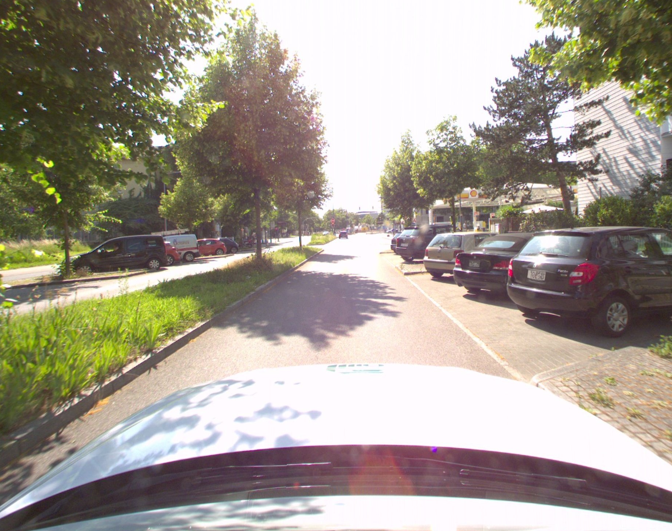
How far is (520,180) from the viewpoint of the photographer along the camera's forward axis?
23030 millimetres

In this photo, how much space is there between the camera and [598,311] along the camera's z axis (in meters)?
4.69

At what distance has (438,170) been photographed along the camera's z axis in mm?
13086

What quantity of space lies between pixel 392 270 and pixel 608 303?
883 cm

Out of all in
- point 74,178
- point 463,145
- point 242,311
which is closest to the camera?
point 74,178

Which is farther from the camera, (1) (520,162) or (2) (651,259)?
(1) (520,162)

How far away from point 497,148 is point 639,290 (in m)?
23.5

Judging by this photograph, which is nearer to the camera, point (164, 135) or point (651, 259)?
point (164, 135)

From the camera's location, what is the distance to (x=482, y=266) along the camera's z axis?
7.41 metres

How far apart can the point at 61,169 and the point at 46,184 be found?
151cm

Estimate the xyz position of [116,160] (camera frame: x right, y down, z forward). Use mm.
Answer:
(-2962, -1409, 4804)

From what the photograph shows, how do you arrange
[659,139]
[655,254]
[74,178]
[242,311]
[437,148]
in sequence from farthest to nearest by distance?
[659,139]
[437,148]
[242,311]
[655,254]
[74,178]

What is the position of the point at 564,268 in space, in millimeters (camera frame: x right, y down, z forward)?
(3222, 28, 4892)

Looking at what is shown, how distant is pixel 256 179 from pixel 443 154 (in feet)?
24.4

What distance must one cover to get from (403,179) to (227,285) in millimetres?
16652

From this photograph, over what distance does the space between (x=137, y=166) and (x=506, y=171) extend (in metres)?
25.4

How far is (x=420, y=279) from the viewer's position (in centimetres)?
1099

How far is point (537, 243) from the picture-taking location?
587 cm

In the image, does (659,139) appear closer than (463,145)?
No

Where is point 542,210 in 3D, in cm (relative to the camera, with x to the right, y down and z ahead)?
(1474, -390, 2439)

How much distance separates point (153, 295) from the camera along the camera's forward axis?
8.16 m

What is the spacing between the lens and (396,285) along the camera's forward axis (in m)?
9.81

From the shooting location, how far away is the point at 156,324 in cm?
496
